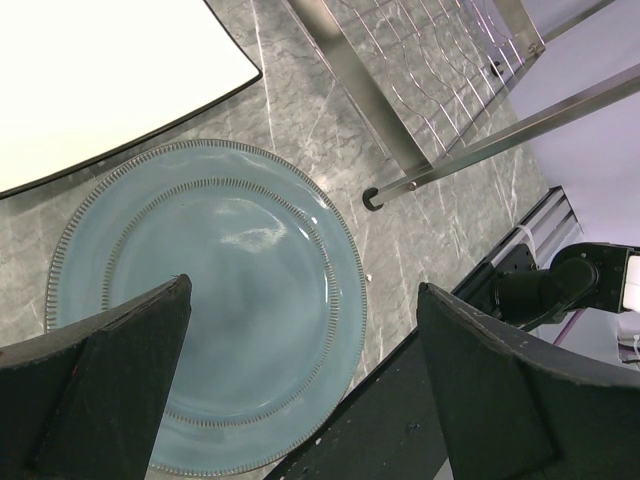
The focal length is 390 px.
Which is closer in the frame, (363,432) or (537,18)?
(363,432)

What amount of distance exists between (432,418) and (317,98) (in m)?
0.336

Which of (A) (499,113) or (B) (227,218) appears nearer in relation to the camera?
(B) (227,218)

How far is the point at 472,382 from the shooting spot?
9.4cm

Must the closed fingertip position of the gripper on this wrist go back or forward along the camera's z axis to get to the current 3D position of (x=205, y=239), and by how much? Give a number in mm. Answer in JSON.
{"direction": "forward", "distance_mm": 124}

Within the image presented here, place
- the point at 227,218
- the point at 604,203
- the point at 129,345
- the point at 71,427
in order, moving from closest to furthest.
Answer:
the point at 71,427 < the point at 129,345 < the point at 227,218 < the point at 604,203

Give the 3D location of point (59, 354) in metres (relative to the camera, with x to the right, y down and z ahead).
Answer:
(-0.052, 0.023, 0.078)

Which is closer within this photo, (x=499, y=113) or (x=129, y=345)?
(x=129, y=345)

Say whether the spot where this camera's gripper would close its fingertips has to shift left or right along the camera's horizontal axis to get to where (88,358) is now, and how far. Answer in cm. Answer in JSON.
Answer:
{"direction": "left", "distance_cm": 4.5}

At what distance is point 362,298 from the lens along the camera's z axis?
0.327m

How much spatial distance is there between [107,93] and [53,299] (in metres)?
0.143

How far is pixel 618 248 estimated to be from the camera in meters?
0.368

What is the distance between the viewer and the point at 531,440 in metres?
0.068

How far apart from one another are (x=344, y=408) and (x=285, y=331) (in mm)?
98

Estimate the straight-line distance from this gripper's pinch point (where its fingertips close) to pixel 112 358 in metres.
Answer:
0.071

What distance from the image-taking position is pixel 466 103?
53.9cm

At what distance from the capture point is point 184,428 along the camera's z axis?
236 mm

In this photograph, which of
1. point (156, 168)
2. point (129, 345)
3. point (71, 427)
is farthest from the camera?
point (156, 168)

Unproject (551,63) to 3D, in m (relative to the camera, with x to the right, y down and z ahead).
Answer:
(0.338, -0.260, 0.562)

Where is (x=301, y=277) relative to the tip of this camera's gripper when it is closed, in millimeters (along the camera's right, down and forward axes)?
(-8, 10, 163)

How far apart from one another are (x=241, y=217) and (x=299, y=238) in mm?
51

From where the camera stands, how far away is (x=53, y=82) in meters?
0.245

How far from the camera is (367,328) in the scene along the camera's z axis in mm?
367

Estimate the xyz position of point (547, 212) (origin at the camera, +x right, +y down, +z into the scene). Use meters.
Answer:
(0.358, -0.047, 0.607)

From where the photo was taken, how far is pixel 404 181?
351mm

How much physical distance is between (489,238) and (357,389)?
0.281 metres

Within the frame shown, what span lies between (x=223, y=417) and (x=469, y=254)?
347mm
